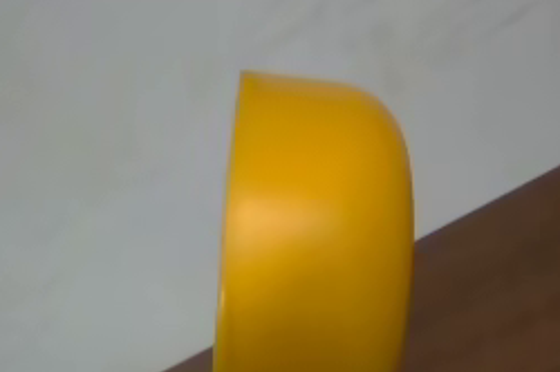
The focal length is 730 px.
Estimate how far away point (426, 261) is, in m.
0.50
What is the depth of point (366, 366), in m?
0.11
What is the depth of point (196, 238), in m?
0.53
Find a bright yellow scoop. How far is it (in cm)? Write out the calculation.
Location: (316, 249)
Endpoints: (222, 245), (412, 261)
Span in pixels = sqrt((412 - 222)**2 + (261 - 245)**2) = 191 px
Real span ~ 2.9 cm
Depth = focal length * real span / span in pixels = 730 * 2.9 / 191 = 11.1 cm
